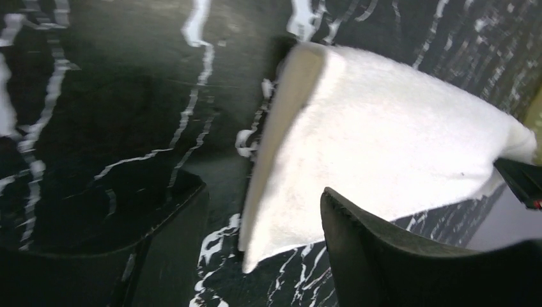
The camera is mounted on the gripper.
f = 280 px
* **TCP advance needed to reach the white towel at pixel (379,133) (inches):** 2.6
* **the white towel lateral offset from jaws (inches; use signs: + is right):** 3.5
